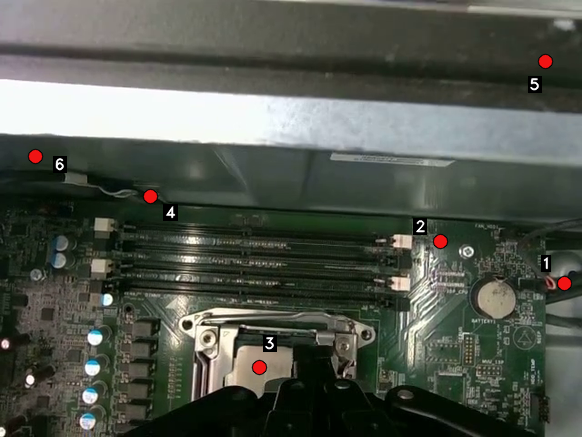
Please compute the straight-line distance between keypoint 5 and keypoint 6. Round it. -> around 6 in
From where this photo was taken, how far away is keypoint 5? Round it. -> around 2 in
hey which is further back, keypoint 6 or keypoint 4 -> keypoint 4
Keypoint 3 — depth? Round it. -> around 7 in
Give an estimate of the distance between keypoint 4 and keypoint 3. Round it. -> around 4 in
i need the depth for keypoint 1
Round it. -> around 8 in
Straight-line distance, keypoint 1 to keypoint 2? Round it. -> around 3 in
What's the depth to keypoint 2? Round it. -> around 8 in
